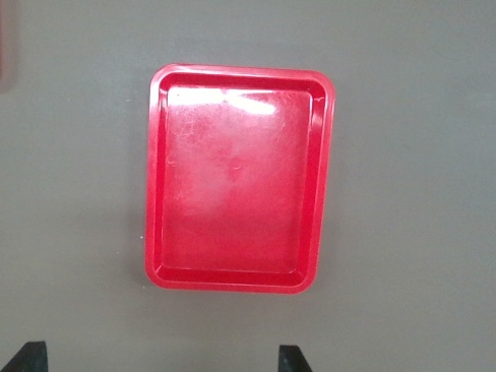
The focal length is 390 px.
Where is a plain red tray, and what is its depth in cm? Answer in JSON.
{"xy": [241, 134], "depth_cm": 59.2}
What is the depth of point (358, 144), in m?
0.598
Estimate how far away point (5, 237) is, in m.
0.620
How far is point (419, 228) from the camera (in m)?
0.622
